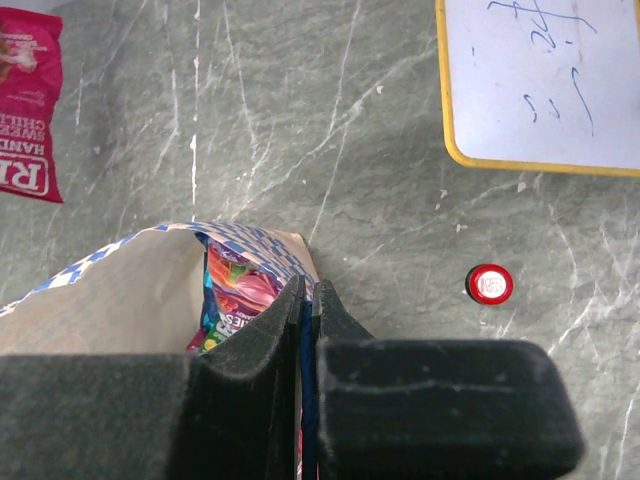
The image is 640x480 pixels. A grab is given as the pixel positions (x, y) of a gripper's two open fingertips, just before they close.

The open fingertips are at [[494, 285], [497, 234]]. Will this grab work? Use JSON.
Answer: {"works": false, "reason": "finger_hits_object"}

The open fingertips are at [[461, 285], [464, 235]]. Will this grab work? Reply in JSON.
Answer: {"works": false, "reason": "finger_hits_object"}

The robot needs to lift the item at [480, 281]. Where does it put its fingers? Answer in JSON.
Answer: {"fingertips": [[486, 315], [491, 254]]}

